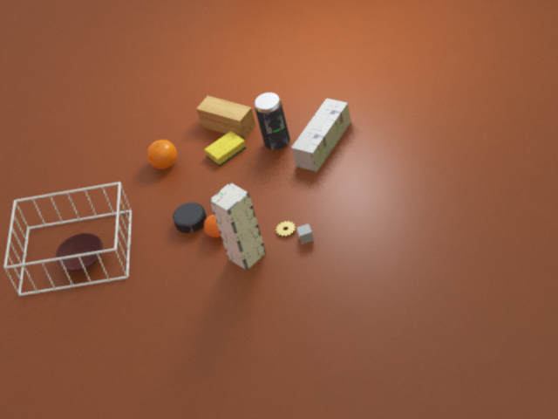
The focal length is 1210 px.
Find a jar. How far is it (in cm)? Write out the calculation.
Position in the image: (272, 121)
Endpoints: (265, 93), (278, 148)
Size in pixels = √((278 - 265)² + (148 - 93)²) = 57 px
True size ≈ 15.7 cm
Depth = focal length · true size / size in pixels = 1210 · 15.7 / 57 = 333.3 cm
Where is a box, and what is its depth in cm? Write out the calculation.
Position in the image: (321, 134)
Endpoints: (299, 166), (344, 102)
Size in pixels = √((344 - 299)² + (166 - 102)²) = 78 px
True size ≈ 22.0 cm
Depth = focal length · true size / size in pixels = 1210 · 22.0 / 78 = 341.3 cm
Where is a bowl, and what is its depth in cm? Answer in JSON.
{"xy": [79, 247], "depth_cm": 315.9}
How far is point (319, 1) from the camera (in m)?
3.726
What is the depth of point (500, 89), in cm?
329.2
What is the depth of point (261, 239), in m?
2.996
